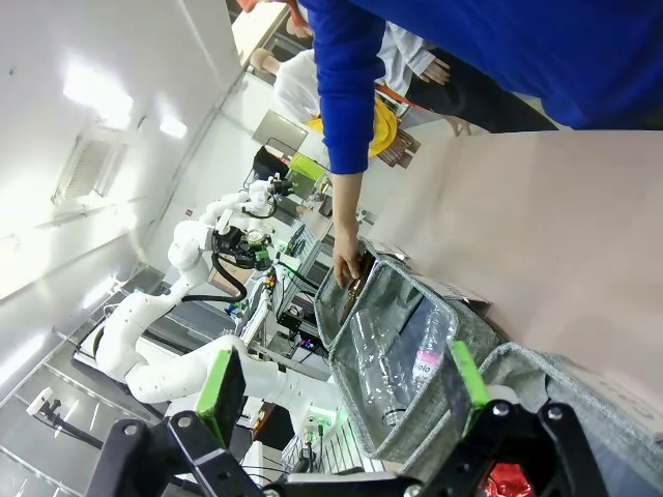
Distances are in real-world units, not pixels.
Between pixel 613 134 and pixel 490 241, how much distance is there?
0.861 feet

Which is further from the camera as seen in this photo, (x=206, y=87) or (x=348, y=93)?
(x=206, y=87)

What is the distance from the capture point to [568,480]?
6.3 centimetres

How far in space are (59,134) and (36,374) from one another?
2.386 meters

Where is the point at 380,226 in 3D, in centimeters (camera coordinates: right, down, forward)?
(13.9, -8.4, 107.0)

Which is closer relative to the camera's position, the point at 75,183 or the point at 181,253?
the point at 181,253

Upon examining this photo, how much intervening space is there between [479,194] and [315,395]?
69.1 centimetres

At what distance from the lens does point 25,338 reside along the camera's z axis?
8.864 feet

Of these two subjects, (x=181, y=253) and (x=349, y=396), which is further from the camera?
(x=181, y=253)

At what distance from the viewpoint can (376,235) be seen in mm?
1068

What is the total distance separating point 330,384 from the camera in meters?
1.065

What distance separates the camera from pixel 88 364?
10.657 ft

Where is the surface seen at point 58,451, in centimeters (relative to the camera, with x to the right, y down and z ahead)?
(-229.8, 164.9, 223.3)

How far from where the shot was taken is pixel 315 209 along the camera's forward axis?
2.702 metres

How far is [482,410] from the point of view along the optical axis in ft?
0.309

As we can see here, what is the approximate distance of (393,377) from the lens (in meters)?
0.599

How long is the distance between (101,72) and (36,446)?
3.040m
